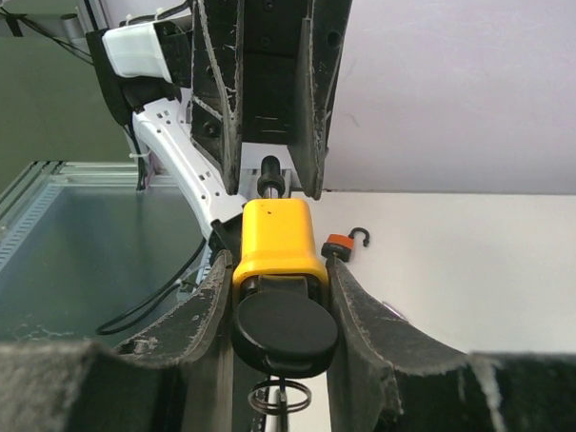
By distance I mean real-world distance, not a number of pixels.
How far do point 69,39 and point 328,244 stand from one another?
53.9 centimetres

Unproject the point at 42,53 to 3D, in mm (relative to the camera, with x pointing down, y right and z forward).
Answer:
(-555, -841, 1398)

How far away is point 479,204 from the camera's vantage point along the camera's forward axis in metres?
0.747

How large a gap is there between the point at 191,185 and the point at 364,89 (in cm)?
37.1

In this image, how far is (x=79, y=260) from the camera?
0.680 meters

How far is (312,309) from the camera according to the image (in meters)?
0.099

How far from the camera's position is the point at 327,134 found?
189 mm

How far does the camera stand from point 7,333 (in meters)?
0.579

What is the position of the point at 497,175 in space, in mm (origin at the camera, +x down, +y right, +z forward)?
(-80, 416, 811)

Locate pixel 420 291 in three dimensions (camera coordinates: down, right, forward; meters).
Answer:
(0.112, 0.196, 0.607)

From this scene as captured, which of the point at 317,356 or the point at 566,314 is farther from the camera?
the point at 566,314

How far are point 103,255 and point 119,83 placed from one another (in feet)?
1.000

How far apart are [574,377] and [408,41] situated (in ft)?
2.342

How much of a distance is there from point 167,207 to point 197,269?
0.583ft

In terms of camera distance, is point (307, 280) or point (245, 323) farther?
point (307, 280)

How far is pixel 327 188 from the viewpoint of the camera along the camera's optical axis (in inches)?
34.33

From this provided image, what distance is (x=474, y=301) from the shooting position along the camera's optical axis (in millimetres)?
589

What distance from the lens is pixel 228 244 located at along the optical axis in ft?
1.643

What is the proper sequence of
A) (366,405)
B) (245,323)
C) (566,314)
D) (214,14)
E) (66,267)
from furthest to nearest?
1. (66,267)
2. (566,314)
3. (214,14)
4. (245,323)
5. (366,405)

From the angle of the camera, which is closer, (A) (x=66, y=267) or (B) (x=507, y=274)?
(B) (x=507, y=274)

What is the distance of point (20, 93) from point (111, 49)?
1.299 meters

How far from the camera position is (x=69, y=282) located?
25.40 inches

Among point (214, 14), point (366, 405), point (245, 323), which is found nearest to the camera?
point (366, 405)
